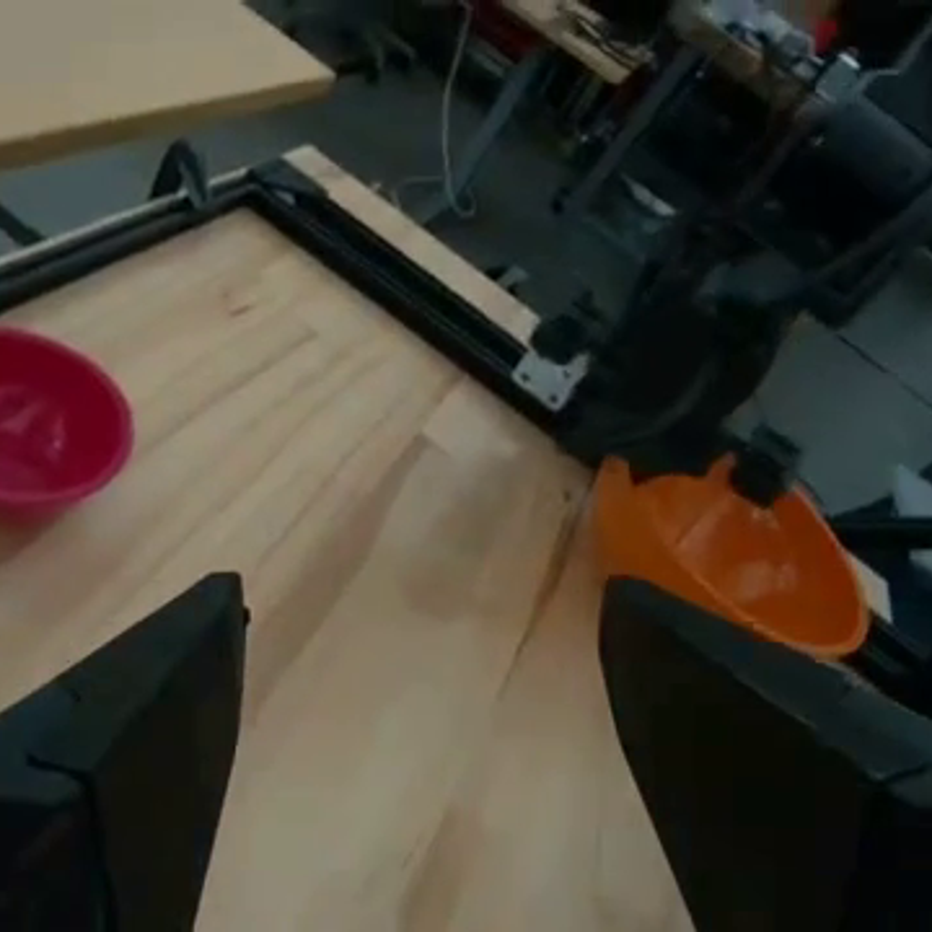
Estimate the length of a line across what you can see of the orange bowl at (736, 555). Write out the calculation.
Real size: about 20.4 cm
Edges: (595, 487), (865, 594)
Size in the image = sqrt((865 - 595)^2 + (594 - 487)^2) = 290 px
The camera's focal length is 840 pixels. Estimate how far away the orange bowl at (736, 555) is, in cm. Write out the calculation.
Distance from the camera = focal length * real size / size in the image = 840 * 20.4 / 290 = 59.1 cm
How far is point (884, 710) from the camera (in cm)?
7.1
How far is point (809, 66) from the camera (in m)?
2.27
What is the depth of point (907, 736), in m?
0.07
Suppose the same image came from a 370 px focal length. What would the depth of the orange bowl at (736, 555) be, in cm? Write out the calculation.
Distance from the camera = focal length * real size / size in the image = 370 * 20.4 / 290 = 26.0 cm
